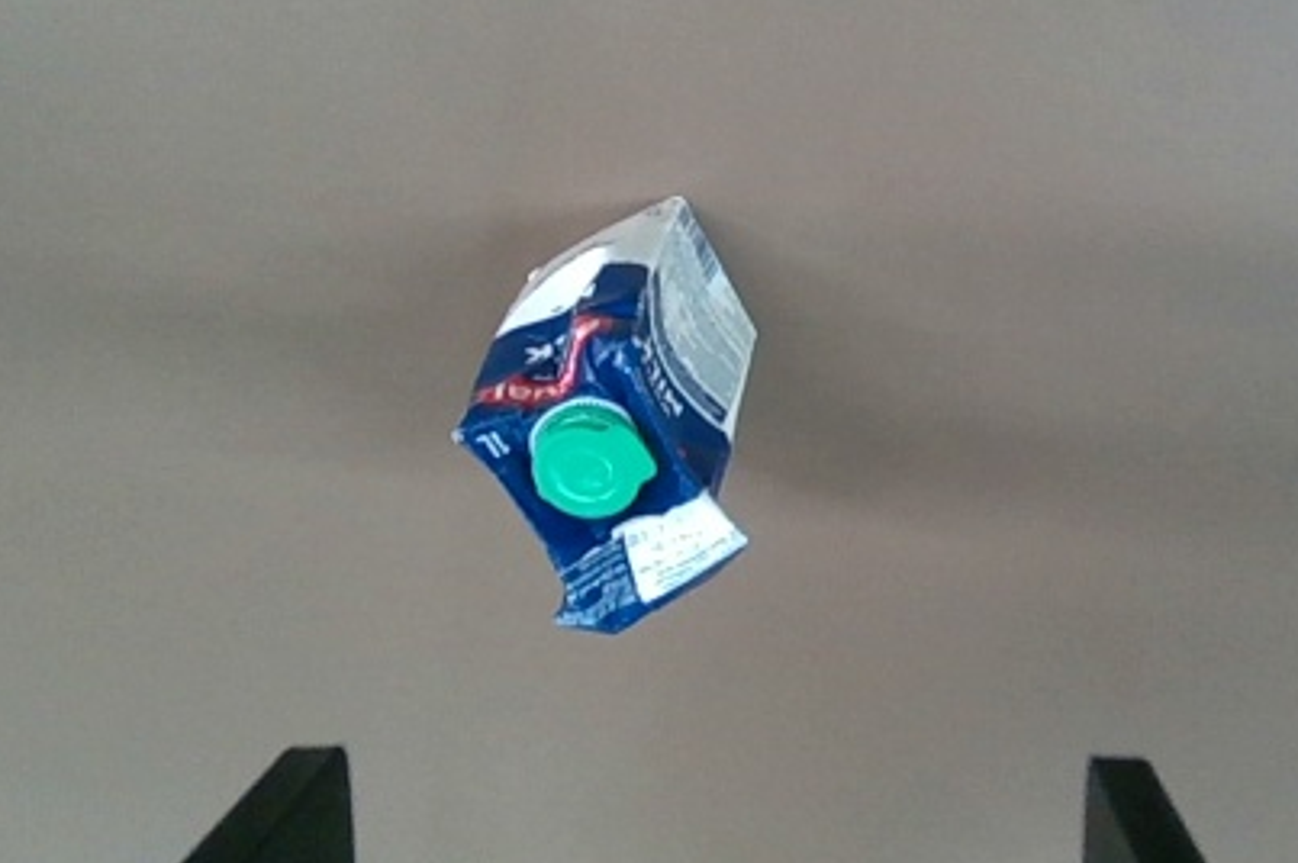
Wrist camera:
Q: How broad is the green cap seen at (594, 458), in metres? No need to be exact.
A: approx. 0.03 metres
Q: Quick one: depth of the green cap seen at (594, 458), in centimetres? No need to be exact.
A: approx. 36 centimetres
